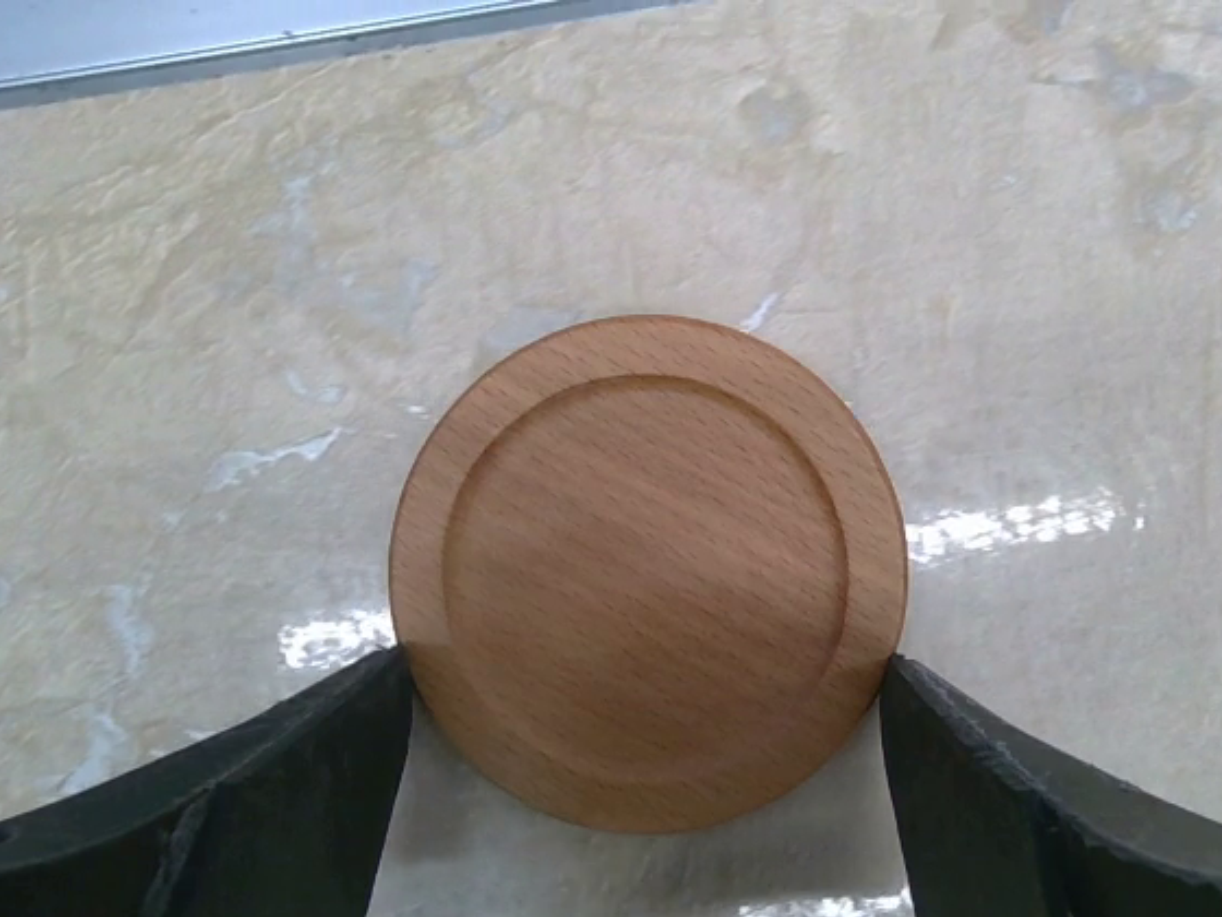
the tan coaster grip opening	8.8 centimeters
